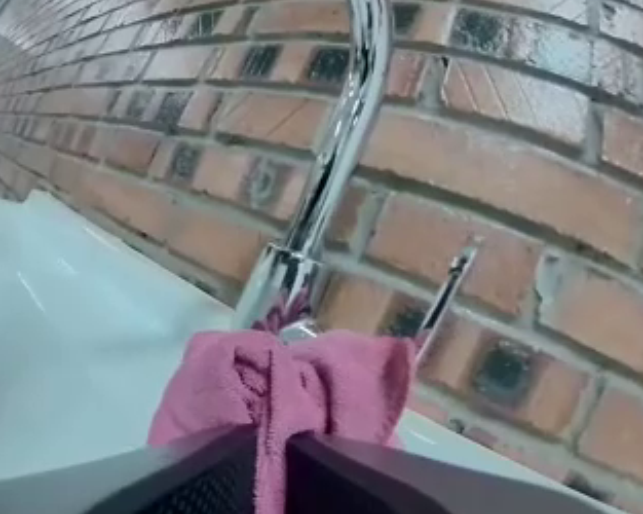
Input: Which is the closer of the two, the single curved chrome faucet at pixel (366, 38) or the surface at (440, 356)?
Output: single curved chrome faucet at pixel (366, 38)
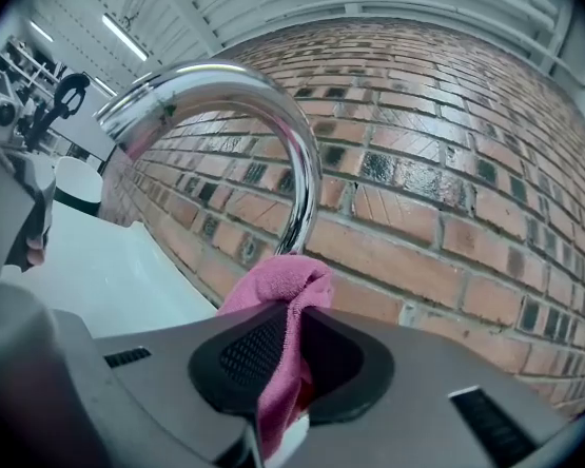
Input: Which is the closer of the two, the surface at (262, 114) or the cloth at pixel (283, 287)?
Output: surface at (262, 114)
